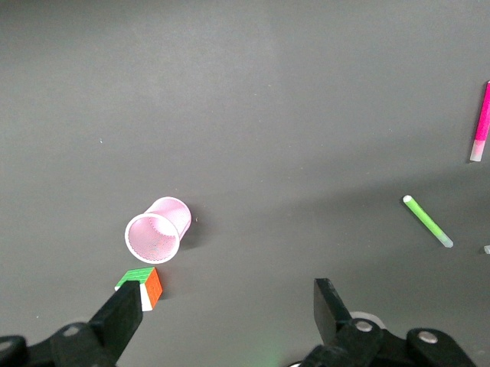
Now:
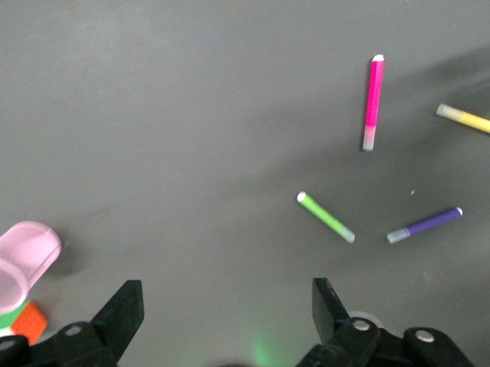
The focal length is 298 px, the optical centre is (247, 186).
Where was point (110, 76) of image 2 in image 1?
[266, 83]
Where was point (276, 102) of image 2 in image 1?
[396, 114]
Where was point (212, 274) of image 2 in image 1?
[314, 263]
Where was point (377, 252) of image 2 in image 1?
[473, 262]
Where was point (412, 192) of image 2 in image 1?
out of view
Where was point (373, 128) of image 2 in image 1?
[482, 142]
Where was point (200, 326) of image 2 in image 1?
[293, 314]
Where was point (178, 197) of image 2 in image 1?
[299, 188]
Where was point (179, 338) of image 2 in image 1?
[271, 323]
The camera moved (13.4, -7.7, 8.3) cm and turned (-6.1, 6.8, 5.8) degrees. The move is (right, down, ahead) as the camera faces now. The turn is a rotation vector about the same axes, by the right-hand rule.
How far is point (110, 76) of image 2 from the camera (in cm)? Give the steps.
Match in image 1: (266, 83)
Lens distortion: small
With the camera's turn undone = (266, 83) rotated by (6.1, -6.8, -5.8) degrees = (218, 46)
Disparity in x = 218 - 110 = 108 px
Pixels from centre = 218 - 247 = -29 px
Depth = (focal length * move right - pixels from centre * move ahead) / disparity = (298 * 13.4 - (-29) * 8.3) / 108 = (3993.2 - (-240.7)) / 108 = 4233.9 / 108 = 39.2 cm
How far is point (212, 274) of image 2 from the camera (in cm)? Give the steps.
Match in image 1: (314, 263)
Lens distortion: small
With the camera's turn undone = (314, 263) rotated by (6.1, -6.8, -5.8) degrees = (282, 224)
Disparity in x = 282 - 212 = 70 px
Pixels from centre = 282 - 247 = 35 px
Depth = (focal length * move right - pixels from centre * move ahead) / disparity = (298 * 13.4 - 35 * 8.3) / 70 = (3993.2 - 290.5) / 70 = 3702.7 / 70 = 52.9 cm
